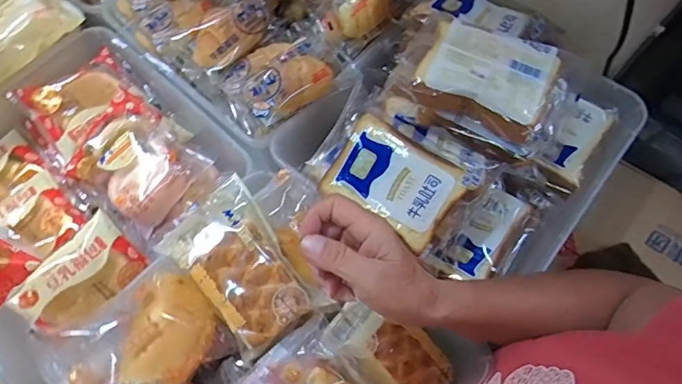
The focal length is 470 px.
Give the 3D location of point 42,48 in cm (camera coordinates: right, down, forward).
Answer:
(-31.5, -15.2, 49.9)

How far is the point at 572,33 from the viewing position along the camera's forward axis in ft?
1.294

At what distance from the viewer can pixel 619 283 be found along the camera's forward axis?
1.117ft

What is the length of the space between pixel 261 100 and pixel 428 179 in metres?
0.180

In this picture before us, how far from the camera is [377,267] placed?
0.303 m

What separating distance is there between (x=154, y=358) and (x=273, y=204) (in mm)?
159

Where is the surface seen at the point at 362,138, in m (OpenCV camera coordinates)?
(0.018, -0.045, 0.396)

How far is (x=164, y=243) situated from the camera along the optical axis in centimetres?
40.3

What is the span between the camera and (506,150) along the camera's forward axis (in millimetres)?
385

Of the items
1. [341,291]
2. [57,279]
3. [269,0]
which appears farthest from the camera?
[269,0]

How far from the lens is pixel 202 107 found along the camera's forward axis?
0.494 m

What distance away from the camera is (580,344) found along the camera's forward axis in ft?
0.946

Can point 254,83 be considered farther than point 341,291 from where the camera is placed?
Yes

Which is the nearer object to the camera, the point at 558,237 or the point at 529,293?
the point at 529,293

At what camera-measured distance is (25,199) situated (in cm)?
48.3

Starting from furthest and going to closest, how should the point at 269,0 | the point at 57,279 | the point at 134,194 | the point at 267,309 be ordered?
the point at 269,0 > the point at 134,194 > the point at 57,279 > the point at 267,309

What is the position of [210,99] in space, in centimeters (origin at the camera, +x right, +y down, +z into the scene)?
(-13.8, -9.8, 49.9)

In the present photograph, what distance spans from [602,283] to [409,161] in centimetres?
16.8

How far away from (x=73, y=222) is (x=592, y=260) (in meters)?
0.511

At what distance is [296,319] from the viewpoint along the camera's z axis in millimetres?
385

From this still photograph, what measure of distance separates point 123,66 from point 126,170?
130mm

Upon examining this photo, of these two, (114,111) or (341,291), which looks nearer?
(341,291)

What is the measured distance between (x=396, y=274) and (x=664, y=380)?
147 mm
